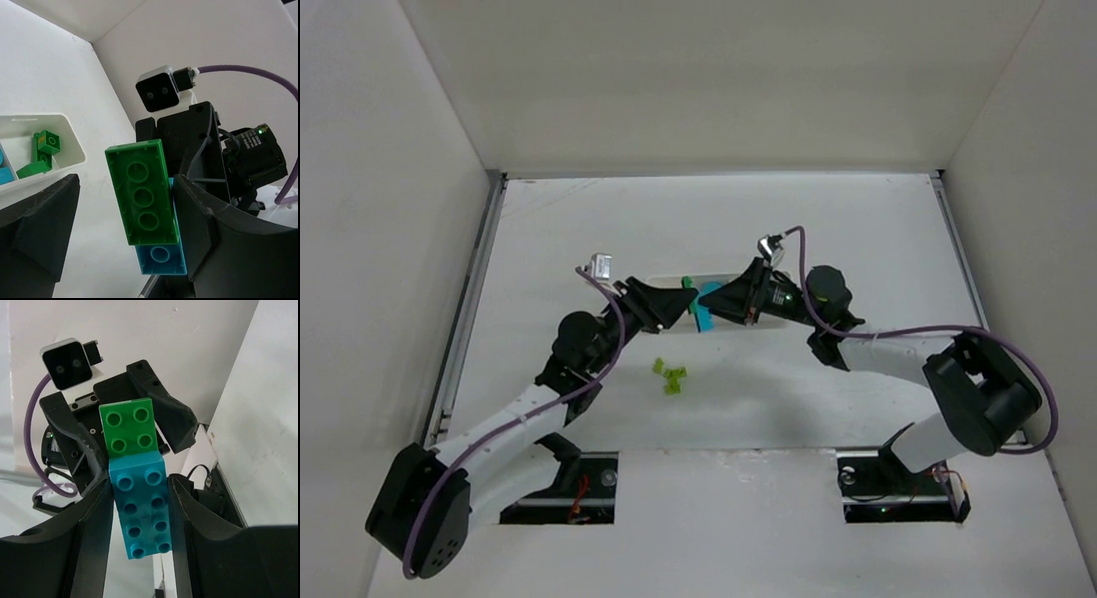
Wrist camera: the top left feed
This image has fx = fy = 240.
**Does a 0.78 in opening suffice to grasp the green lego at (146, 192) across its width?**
Nope

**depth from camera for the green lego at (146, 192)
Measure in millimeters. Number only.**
142

